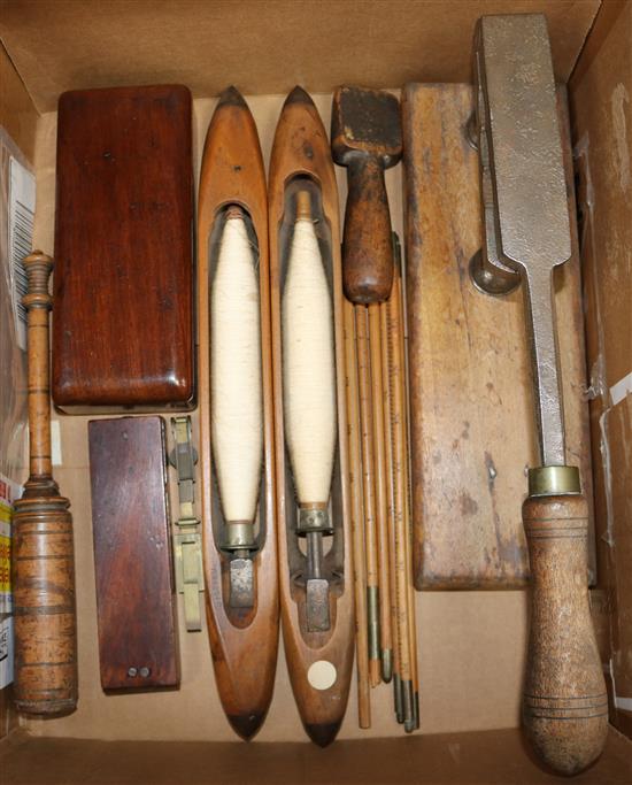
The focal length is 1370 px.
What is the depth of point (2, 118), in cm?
82.6
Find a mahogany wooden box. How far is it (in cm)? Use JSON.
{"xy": [123, 249], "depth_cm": 82.6}
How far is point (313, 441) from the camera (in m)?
0.805
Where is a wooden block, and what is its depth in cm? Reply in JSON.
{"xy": [471, 363], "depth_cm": 82.1}
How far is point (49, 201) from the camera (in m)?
0.871
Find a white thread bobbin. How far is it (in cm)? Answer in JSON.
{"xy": [236, 371], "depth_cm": 81.2}
